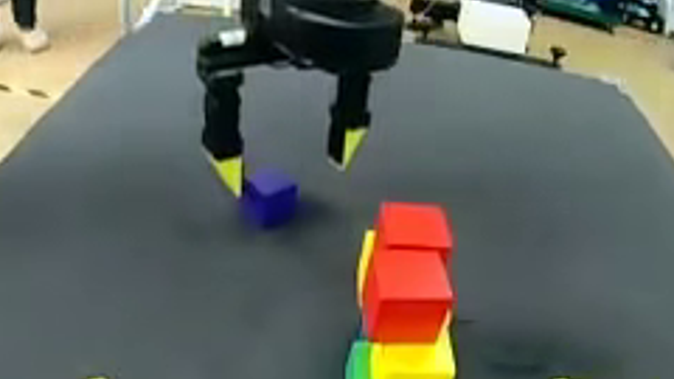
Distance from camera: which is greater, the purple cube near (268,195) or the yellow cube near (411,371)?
the purple cube
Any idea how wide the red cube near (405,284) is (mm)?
35mm
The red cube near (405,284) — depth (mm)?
237mm
